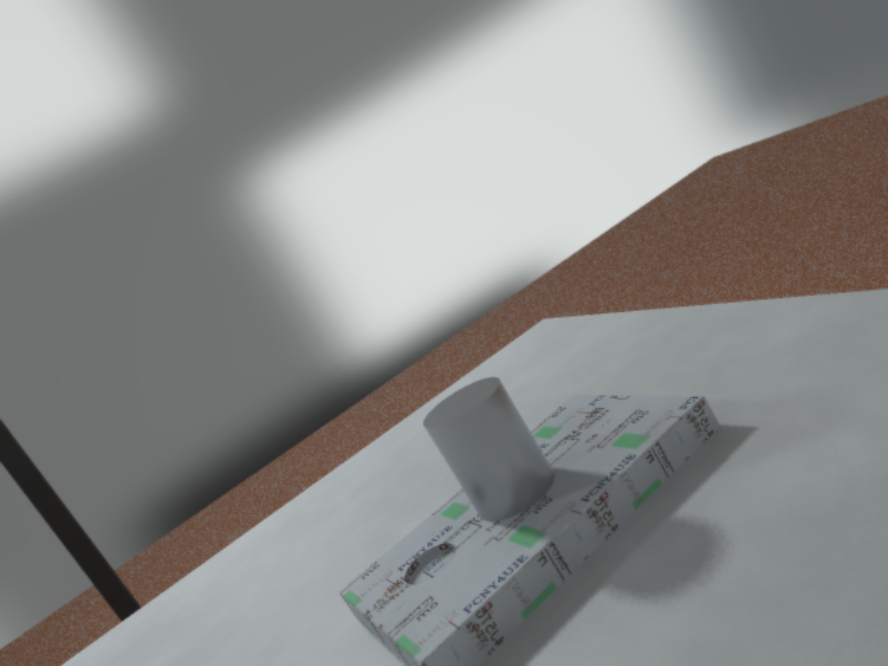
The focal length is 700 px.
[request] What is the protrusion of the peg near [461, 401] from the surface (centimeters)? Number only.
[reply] 4.1
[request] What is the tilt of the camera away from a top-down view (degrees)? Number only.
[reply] 80
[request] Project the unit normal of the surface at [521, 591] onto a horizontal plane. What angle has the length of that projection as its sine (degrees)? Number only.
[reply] 90
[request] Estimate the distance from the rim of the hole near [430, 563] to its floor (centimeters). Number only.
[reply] 0.3
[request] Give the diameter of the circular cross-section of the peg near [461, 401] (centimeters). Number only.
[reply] 3.3
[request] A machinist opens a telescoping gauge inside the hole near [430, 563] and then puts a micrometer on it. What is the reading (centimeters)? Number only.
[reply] 2.1
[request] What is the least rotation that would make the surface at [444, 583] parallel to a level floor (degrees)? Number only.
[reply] 1
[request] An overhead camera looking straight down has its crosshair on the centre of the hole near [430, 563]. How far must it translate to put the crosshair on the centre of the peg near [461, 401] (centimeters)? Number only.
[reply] 4.1
